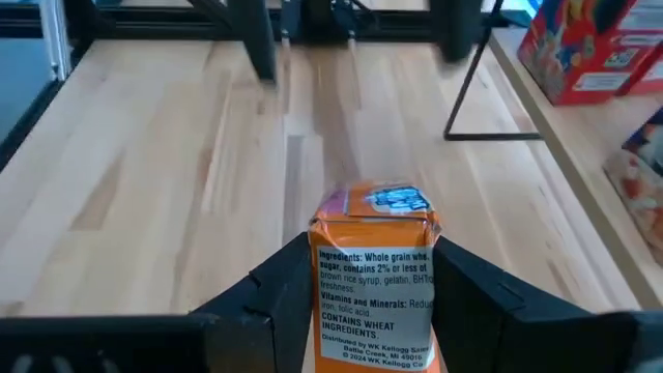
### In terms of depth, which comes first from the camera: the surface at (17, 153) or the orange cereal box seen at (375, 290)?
The orange cereal box seen at (375, 290)

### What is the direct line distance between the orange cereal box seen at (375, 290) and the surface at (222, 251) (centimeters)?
~27.2 cm

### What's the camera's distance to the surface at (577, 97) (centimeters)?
~24.7 cm

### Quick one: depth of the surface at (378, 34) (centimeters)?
~56.6 cm

